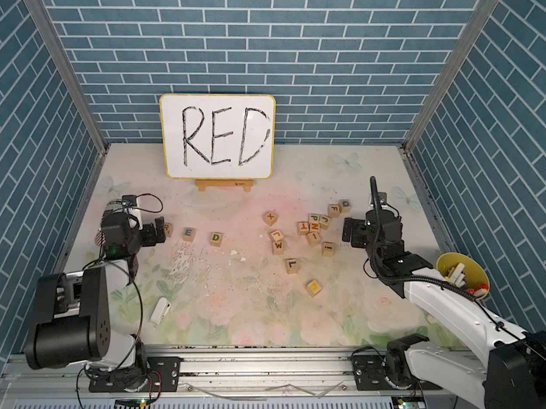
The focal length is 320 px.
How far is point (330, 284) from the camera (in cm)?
89.5
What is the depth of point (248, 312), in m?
0.848
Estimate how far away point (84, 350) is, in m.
0.434
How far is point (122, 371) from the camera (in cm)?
63.6
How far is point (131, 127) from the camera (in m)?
1.212
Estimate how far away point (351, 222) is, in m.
0.808
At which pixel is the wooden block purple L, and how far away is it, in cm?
(292, 265), 90.1 cm
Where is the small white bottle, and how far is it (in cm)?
(163, 305), 81.8 cm
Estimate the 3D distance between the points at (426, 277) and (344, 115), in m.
0.712
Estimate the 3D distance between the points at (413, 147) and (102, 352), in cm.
122.9
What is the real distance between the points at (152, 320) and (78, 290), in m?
0.361
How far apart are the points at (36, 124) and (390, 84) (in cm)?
108.3
